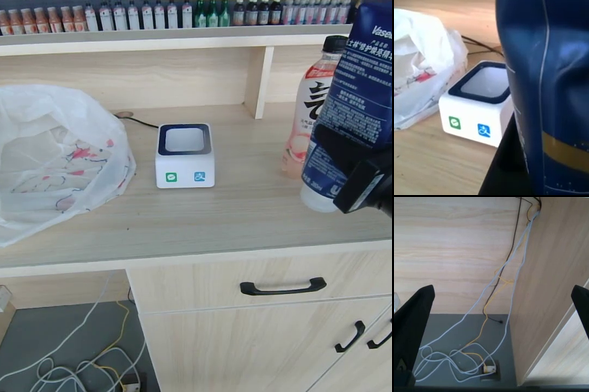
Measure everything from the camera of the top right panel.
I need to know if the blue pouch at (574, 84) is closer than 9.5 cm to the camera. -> Yes.
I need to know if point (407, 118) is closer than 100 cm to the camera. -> Yes.
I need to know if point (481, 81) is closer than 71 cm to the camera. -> Yes.
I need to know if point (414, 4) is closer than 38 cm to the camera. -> No.
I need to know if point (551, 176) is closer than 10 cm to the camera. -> Yes.
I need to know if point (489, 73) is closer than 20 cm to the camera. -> No.
